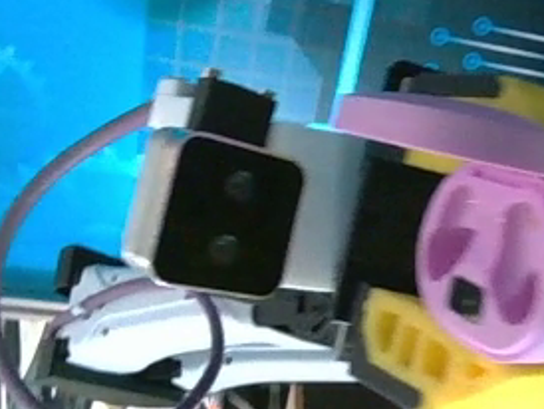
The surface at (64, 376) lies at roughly 53.6 centimetres from the camera.
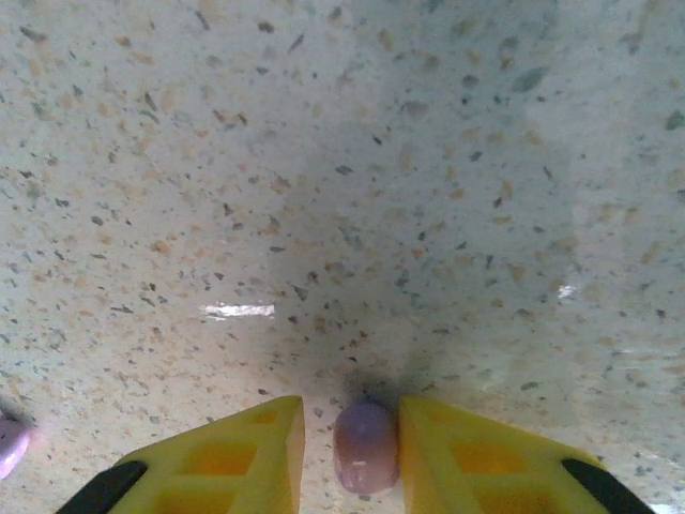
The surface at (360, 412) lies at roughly 9.1 centimetres from the camera.
